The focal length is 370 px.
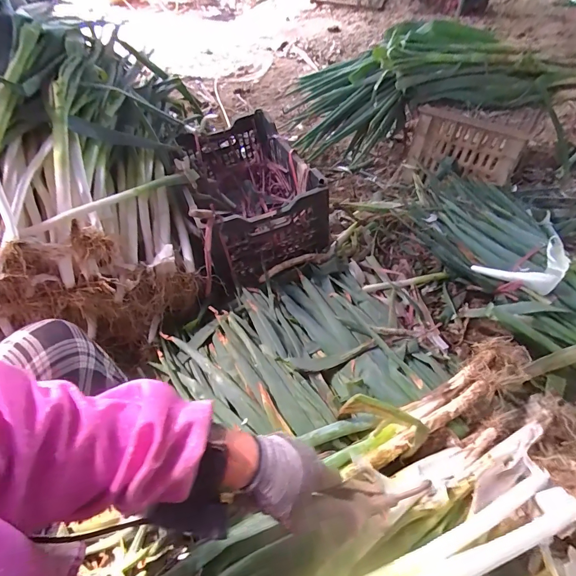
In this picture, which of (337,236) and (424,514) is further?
(337,236)

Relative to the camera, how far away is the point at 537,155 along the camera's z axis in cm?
143.9

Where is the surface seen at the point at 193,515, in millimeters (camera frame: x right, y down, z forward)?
(-88, 213, 347)

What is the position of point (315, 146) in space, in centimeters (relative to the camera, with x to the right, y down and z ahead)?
(10.0, -52.1, 136.8)

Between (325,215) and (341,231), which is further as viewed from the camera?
(341,231)

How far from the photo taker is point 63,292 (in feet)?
2.428

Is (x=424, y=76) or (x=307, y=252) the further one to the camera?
(x=424, y=76)

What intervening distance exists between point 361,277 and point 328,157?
2.227 feet

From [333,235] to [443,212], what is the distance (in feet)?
1.042

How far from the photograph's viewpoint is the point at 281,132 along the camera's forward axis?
152.3cm

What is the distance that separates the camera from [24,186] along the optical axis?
778 mm

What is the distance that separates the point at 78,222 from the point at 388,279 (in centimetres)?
75.0

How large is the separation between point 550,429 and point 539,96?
971 mm

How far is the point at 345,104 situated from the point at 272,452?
1.199 metres

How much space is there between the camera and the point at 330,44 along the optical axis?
7.049 feet

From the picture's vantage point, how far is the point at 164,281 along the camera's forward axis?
855 millimetres

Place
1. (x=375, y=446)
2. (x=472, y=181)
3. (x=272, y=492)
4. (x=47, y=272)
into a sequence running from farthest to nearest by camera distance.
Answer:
(x=472, y=181), (x=47, y=272), (x=375, y=446), (x=272, y=492)

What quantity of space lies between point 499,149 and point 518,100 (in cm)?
15.1

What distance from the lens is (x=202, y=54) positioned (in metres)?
2.050

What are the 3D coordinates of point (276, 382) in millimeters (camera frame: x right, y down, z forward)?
(-21, 181, 712)

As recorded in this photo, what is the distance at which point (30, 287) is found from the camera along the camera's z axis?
28.38 inches

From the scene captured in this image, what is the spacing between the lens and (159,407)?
33.5 cm

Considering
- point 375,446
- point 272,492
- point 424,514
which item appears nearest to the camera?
point 272,492
